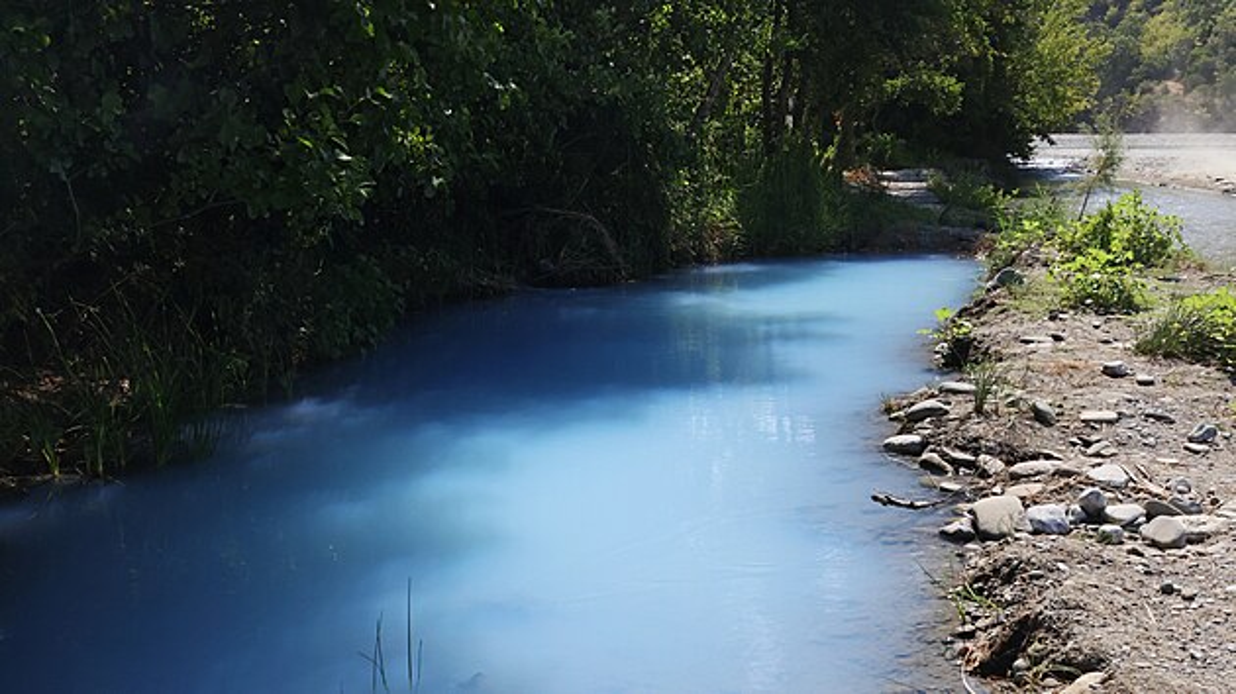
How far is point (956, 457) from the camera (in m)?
7.16
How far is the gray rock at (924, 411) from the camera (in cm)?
820.3
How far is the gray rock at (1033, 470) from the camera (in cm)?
654.7
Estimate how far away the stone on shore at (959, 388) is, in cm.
857.8
